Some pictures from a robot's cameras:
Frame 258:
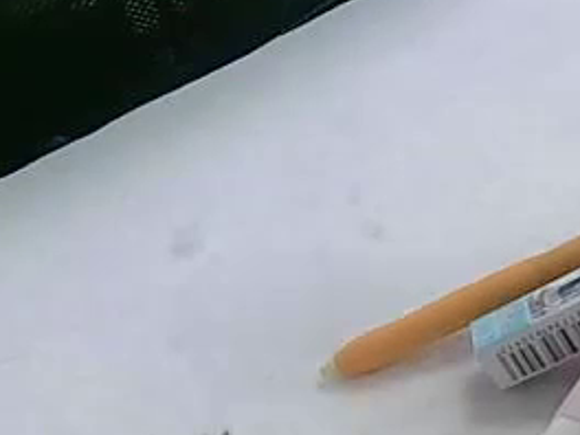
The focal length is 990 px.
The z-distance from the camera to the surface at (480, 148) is 359mm.
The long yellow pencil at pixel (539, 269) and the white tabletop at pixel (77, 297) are 171mm apart.
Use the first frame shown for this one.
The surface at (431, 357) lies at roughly 285mm from the camera.
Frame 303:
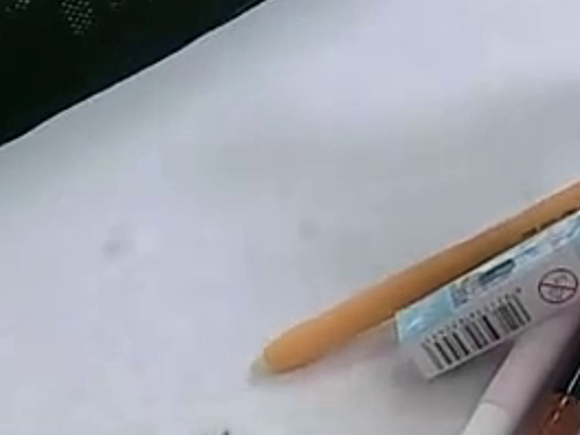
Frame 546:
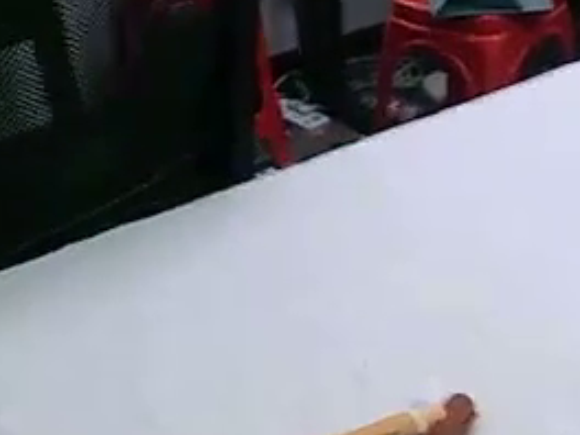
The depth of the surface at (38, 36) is 617mm.
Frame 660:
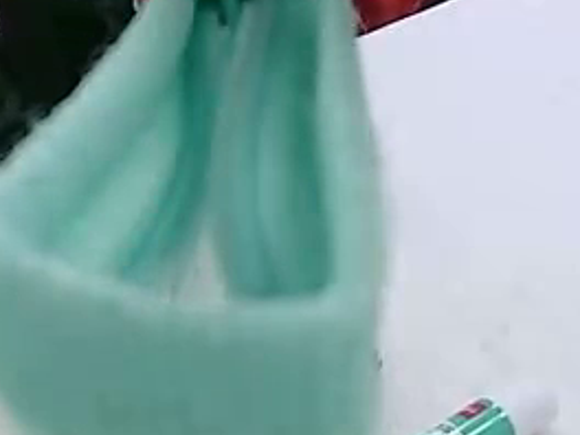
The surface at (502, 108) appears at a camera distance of 523mm.
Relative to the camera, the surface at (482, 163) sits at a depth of 478mm.
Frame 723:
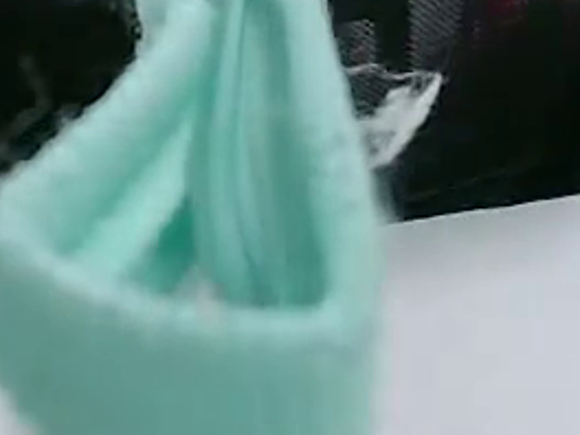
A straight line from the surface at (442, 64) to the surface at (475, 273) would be 193mm long.
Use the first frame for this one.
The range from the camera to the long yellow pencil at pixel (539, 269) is 280mm.
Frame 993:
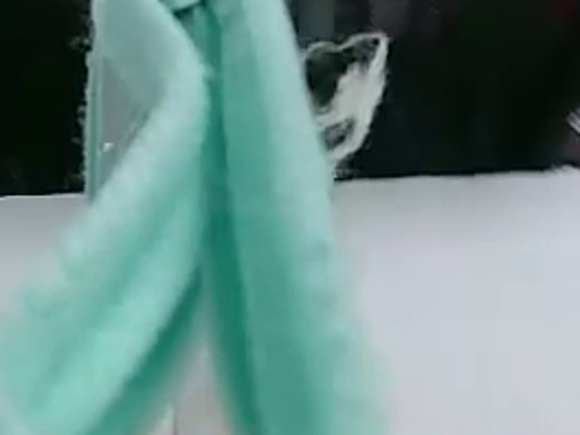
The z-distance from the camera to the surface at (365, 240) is 481mm.
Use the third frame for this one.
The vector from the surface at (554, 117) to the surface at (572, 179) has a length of 82mm.
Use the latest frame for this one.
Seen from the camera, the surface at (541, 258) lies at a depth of 479mm.
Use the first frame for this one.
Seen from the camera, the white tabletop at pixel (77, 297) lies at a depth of 365mm.
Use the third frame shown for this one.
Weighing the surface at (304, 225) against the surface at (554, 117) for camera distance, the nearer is the surface at (304, 225).
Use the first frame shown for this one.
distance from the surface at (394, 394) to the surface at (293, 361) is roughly 37mm
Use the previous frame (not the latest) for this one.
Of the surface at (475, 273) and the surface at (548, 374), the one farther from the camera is the surface at (475, 273).
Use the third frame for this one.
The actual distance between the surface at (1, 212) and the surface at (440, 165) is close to 304mm.
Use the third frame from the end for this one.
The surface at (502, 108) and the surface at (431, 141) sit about 48mm from each other.
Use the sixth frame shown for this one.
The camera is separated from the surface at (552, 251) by 485mm.
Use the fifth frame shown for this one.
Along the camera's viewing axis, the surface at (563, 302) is 459mm out.
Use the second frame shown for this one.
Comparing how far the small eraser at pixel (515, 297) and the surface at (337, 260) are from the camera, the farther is the surface at (337, 260).
